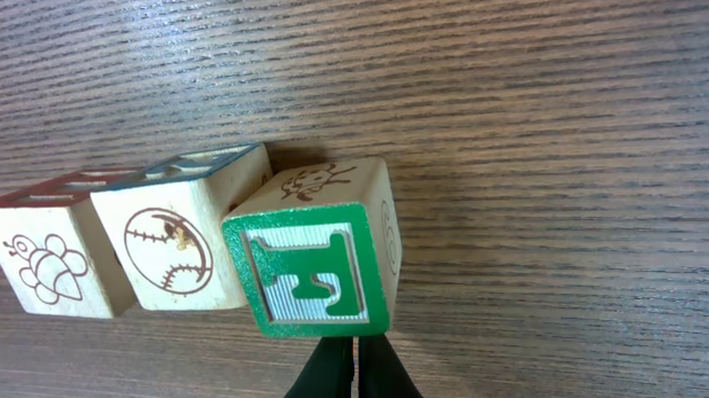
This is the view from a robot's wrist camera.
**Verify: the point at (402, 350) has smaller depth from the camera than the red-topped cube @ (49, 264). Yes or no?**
no

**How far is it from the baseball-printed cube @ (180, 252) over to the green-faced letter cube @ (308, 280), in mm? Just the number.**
28

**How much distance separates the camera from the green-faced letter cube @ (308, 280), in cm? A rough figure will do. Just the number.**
7

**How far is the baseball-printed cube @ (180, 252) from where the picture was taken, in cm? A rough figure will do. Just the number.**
8

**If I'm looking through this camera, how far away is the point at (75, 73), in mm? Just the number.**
101

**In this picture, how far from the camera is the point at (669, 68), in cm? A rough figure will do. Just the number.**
7

